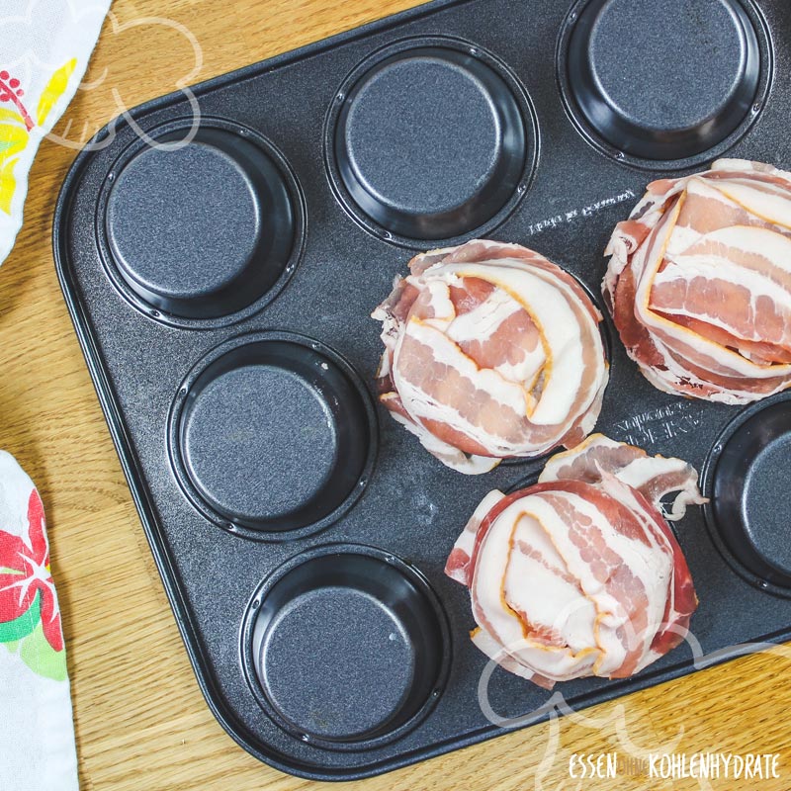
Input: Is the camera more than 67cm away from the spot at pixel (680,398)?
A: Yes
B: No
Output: B: No
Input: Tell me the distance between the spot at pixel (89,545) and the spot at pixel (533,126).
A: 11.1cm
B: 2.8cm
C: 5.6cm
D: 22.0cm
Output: D: 22.0cm
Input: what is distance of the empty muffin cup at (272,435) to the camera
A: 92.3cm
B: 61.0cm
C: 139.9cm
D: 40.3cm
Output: D: 40.3cm
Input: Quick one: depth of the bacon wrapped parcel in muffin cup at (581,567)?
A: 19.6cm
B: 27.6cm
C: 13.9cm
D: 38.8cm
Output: D: 38.8cm
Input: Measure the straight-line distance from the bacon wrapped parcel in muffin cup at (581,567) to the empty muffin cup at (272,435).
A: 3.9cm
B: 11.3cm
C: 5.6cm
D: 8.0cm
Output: B: 11.3cm
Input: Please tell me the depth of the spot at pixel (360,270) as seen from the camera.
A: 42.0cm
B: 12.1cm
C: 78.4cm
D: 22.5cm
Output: A: 42.0cm
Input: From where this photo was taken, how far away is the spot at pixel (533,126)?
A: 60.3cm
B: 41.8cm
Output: B: 41.8cm
